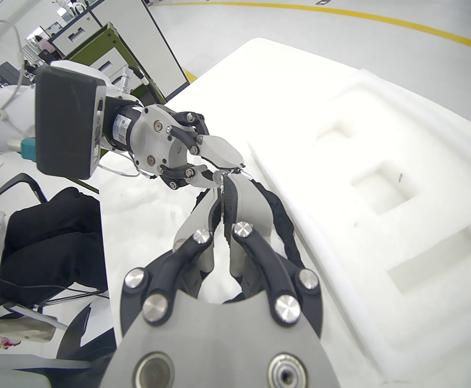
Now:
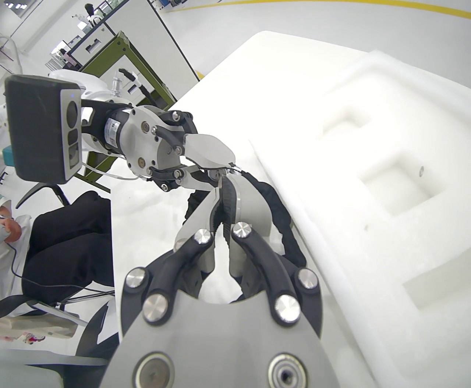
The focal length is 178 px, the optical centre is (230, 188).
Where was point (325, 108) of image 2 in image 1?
[319, 118]
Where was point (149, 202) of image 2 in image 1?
[144, 199]
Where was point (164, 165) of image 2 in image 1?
[174, 164]
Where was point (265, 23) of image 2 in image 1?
[254, 26]
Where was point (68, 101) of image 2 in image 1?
[99, 97]
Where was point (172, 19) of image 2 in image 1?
[159, 13]
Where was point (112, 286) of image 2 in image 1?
[96, 286]
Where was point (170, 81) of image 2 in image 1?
[157, 76]
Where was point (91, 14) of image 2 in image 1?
[73, 1]
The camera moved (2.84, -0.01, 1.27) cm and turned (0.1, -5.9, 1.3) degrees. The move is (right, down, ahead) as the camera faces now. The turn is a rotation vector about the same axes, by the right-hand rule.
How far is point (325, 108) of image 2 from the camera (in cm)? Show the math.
In image 1: (319, 118)
Lens distortion: small
Without the rotation = (319, 118) rotated by (-0.1, 5.9, -1.3) degrees = (341, 112)
Shift in x = 341 - 325 = 16 px
Pixels from centre = 341 - 230 = 111 px
Depth = (focal length * move right - pixels from centre * move ahead) / shift = (178 * 2.84 - 111 * 1.27) / 16 = (505.52 - 140.97) / 16 = 364.55 / 16 = 22.8 cm
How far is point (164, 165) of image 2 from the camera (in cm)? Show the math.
In image 1: (174, 164)
Lens distortion: small
Without the rotation = (174, 164) rotated by (-0.1, 5.9, -1.3) degrees = (193, 166)
Shift in x = 193 - 164 = 29 px
Pixels from centre = 193 - 230 = -37 px
Depth = (focal length * move right - pixels from centre * move ahead) / shift = (178 * 2.84 - (-37) * 1.27) / 29 = (505.52 - (-46.99)) / 29 = 552.51 / 29 = 19.1 cm
